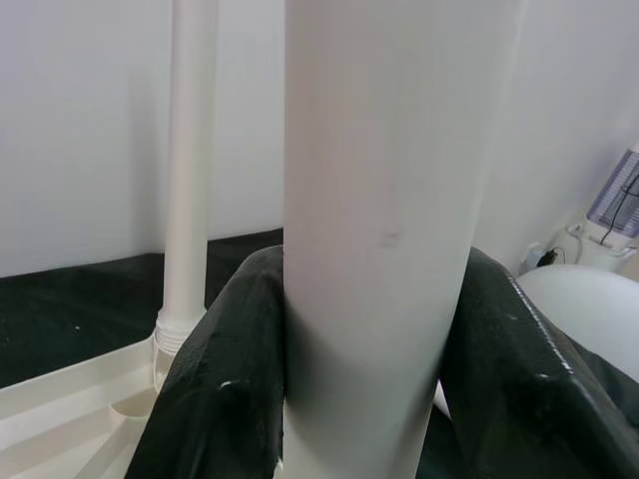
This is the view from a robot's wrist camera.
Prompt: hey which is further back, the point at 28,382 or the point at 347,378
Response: the point at 28,382

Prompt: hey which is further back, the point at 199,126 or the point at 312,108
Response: the point at 199,126

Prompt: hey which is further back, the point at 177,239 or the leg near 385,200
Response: the point at 177,239

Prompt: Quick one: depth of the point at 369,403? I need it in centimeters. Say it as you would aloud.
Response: seven centimetres

